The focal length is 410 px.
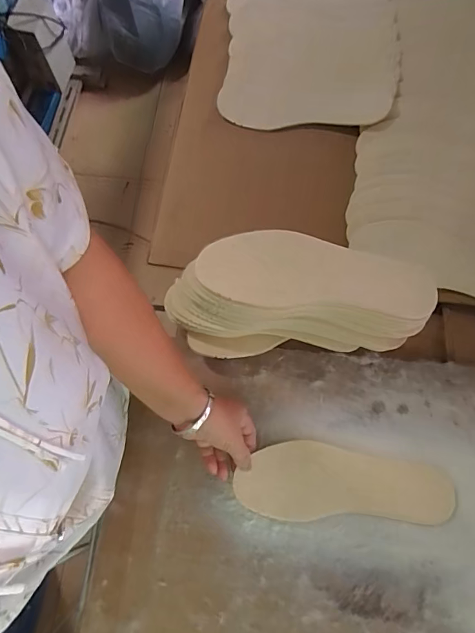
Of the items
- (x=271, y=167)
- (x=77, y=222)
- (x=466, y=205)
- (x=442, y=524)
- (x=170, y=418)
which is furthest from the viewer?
(x=271, y=167)

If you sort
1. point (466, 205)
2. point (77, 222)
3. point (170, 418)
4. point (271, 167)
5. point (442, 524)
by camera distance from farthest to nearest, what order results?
point (271, 167), point (466, 205), point (442, 524), point (170, 418), point (77, 222)

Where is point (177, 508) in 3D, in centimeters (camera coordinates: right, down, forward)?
(-7.6, 24.4, 52.8)

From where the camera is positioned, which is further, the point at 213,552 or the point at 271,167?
the point at 271,167

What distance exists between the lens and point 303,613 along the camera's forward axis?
481 millimetres

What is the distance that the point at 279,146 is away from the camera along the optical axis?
705 mm

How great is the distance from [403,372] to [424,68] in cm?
50.1

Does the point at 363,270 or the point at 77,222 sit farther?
the point at 363,270

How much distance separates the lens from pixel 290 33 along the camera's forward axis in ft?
2.577

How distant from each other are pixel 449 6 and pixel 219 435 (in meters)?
0.751

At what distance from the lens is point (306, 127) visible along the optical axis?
0.686 metres

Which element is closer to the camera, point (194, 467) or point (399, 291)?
point (399, 291)

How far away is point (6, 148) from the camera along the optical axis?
0.236 metres

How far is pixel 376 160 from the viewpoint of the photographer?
2.028 feet

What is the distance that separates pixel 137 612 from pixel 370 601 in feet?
0.911

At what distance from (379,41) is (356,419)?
2.028ft

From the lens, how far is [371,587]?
48.9 cm

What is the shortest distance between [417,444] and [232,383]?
25.4cm

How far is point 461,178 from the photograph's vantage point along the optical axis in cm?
60.8

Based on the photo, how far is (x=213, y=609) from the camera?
487 mm

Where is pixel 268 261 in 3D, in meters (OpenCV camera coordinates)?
(0.035, -0.062, 0.466)

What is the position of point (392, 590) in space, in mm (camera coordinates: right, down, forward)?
(182, 323, 487)

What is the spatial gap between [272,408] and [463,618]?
1.040 feet
